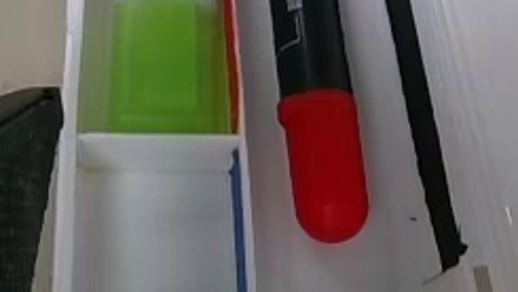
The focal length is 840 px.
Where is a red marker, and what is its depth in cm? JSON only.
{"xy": [316, 111], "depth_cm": 20.0}
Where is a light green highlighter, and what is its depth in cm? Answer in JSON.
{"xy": [170, 75], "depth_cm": 20.0}
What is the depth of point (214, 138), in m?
0.191
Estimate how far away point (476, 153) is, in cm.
20.7
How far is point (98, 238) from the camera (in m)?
0.184
